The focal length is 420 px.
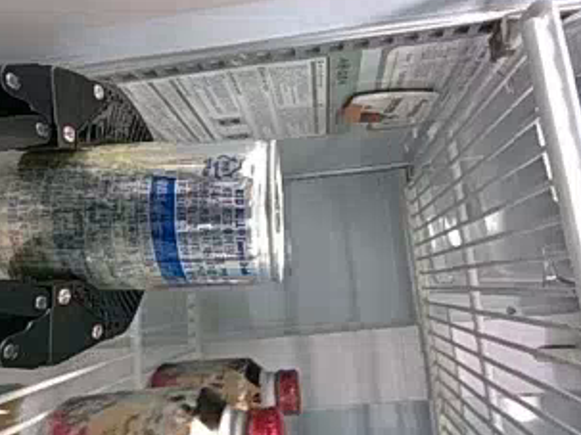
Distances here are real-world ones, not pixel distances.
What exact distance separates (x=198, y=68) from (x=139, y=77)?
3.9 cm

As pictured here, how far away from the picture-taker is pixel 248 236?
0.139 meters

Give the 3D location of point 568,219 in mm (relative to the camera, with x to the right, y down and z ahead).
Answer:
(118, 1, 178)

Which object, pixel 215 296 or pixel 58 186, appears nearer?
pixel 58 186

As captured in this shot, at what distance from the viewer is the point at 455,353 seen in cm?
40.2

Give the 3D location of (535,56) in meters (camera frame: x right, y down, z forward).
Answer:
(0.112, -0.074, 0.190)

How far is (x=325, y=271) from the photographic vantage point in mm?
521

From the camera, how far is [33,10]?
0.190 metres

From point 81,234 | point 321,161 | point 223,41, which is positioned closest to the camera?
point 81,234

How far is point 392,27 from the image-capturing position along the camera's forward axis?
22.7cm

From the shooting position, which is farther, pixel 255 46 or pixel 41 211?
pixel 255 46

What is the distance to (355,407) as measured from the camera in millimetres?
490

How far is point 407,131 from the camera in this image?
0.389m

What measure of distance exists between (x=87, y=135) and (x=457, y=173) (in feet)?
0.937

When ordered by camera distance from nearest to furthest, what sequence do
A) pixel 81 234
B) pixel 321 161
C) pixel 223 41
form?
pixel 81 234, pixel 223 41, pixel 321 161

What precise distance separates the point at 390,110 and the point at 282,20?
0.453 ft

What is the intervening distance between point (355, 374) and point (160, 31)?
0.416 m

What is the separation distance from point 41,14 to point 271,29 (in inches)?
4.42

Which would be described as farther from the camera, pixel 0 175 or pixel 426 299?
pixel 426 299

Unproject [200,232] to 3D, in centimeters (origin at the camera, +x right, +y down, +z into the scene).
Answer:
(-3.0, 0.5, 13.9)

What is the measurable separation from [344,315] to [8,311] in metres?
0.436

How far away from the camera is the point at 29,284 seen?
11.7 cm

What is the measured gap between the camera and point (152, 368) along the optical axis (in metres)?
0.381
